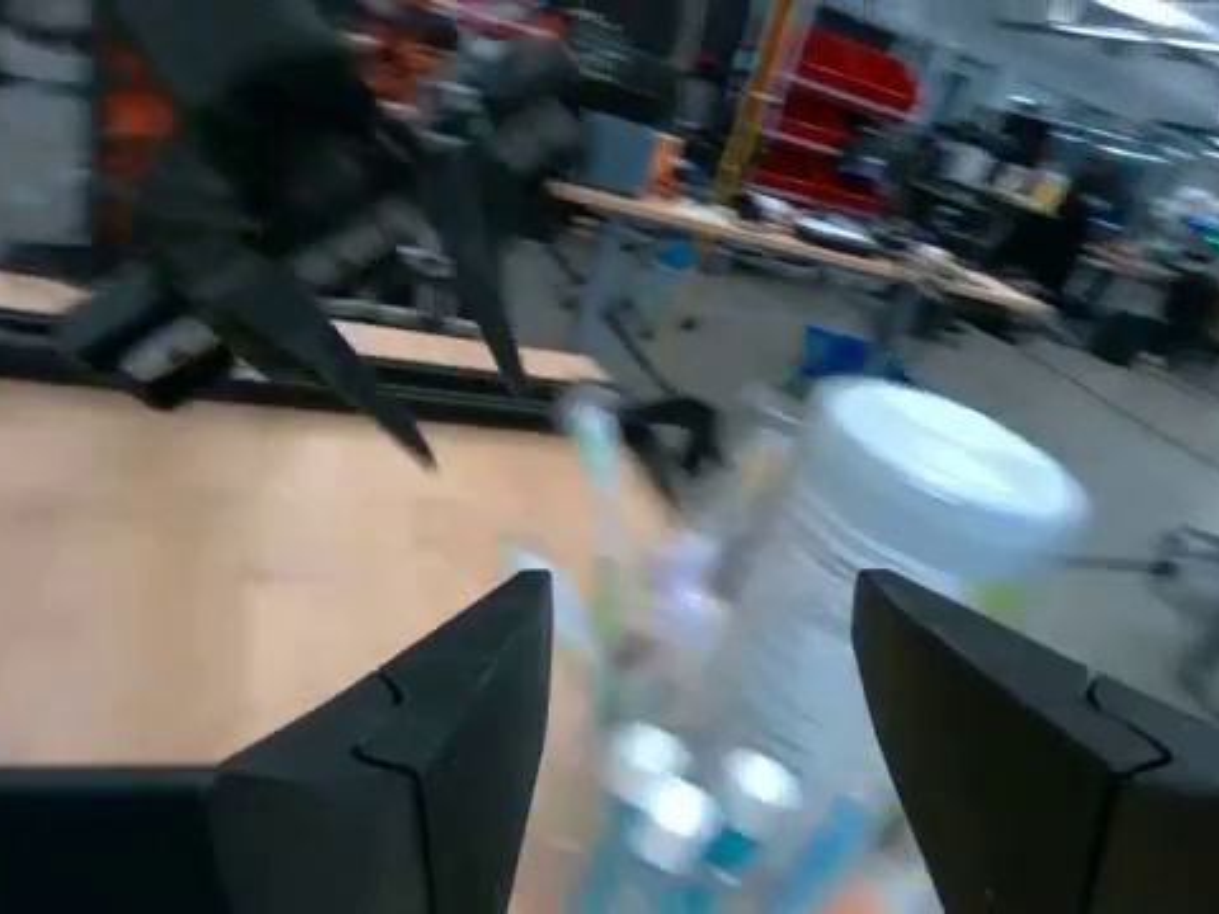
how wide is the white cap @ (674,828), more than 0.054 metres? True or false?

false

